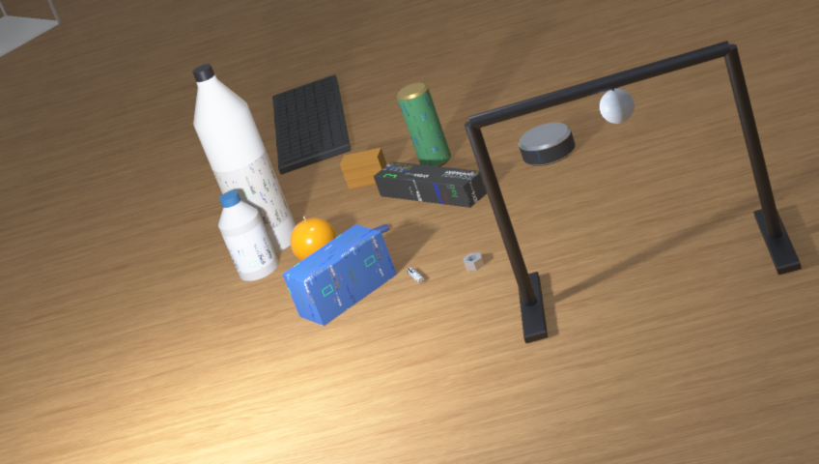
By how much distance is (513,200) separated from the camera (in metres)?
2.437

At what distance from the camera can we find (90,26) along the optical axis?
13.080ft

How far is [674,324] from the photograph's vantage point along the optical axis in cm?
200.4

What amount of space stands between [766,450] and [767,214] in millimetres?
426

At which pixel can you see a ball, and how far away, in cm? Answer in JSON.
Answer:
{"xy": [616, 105], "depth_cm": 198.4}

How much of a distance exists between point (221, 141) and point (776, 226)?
85.5 cm

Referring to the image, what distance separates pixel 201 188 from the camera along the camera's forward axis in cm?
286.2

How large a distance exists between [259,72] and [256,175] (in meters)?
0.849

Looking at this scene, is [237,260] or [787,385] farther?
[237,260]

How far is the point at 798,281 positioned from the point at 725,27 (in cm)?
85.6

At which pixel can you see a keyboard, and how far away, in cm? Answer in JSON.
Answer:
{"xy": [309, 125], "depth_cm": 292.4}

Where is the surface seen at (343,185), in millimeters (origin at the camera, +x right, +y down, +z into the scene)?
(-110, -78, 2683)

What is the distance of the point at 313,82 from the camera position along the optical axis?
3.108 m

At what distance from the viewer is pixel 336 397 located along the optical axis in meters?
2.106

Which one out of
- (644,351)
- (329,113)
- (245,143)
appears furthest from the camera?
(329,113)

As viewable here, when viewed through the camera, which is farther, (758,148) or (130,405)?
(130,405)

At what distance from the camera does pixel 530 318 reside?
210.1 centimetres

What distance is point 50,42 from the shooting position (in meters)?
3.979

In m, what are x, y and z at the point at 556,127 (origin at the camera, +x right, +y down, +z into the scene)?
(0.231, -0.164, 2.531)
